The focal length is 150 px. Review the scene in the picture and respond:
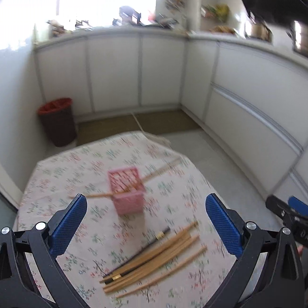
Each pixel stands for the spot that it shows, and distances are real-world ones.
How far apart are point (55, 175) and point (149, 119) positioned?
0.970 m

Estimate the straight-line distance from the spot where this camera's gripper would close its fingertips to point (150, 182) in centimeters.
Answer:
31.0

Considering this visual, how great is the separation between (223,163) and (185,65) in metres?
0.885

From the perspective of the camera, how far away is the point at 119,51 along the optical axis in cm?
87.0

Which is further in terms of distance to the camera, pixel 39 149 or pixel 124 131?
pixel 124 131

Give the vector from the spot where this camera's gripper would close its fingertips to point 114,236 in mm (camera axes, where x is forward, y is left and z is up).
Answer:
(173, 87, -163)

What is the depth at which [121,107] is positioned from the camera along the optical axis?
3.959 ft

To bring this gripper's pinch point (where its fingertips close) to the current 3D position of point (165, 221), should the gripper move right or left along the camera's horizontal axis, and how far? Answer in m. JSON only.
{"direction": "right", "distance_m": 0.037}

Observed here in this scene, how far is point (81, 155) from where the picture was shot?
0.486 meters

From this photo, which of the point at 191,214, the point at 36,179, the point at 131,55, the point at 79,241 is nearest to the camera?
the point at 79,241

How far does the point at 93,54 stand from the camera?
811mm

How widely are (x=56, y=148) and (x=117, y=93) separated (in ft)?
2.141

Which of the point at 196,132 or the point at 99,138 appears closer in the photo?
the point at 99,138

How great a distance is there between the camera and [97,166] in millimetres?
460

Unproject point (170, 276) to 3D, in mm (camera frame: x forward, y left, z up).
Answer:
(235, -39, -269)

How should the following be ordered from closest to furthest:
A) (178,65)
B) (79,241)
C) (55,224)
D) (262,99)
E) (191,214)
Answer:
(55,224) < (79,241) < (191,214) < (262,99) < (178,65)

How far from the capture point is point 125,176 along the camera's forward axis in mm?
340

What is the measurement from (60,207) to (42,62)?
3.420ft

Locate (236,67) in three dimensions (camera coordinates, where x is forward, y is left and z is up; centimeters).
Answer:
(64.1, -48.9, 50.4)

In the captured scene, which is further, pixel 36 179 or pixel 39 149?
pixel 39 149

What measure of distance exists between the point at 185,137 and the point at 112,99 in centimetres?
66.9

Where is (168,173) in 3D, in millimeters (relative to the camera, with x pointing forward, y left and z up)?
(466, -47, -62)

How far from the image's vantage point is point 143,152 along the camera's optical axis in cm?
53.0

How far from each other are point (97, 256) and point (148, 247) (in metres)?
0.123

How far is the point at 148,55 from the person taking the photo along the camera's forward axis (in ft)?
3.167

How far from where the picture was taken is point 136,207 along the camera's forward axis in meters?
0.331

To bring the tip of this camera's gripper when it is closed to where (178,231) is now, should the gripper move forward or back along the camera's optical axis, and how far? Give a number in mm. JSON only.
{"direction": "forward", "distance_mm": 193}
